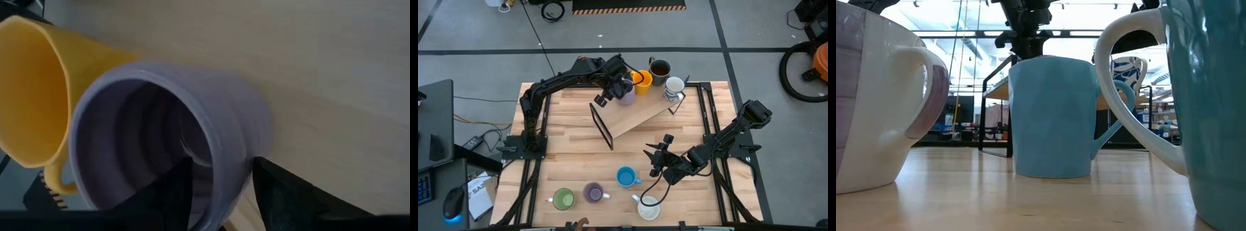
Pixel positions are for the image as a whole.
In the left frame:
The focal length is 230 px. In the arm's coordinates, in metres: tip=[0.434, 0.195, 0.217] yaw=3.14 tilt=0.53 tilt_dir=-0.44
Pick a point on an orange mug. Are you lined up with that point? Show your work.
Orange mug: pixel (27, 91)
Going straight down, the gripper lands at: (262, 144)
Gap right in the picture: about -0.135 m
Gap up in the picture: about 0.039 m
Picture right, in the arm's axes = (cos(yaw), sin(yaw)) = (cos(3.14), sin(3.14)) = (-1.000, 0.002)
Picture up, in the arm's axes = (-sin(yaw), cos(yaw)) = (-0.002, -1.000)
Move = gap right * picture right + gap up * picture up = -0.135 * (-1.000, 0.002) + 0.039 * (-0.002, -1.000) = (0.135, -0.039) m
Target = tip + move = (0.434, 0.195) + (0.135, -0.039) = (0.569, 0.156) m
Length of the move = sqrt(0.135^2 + (-0.039)^2) = 0.141 m
Lined up (within 0.02 m)? 0.141 >= 0.02, so no
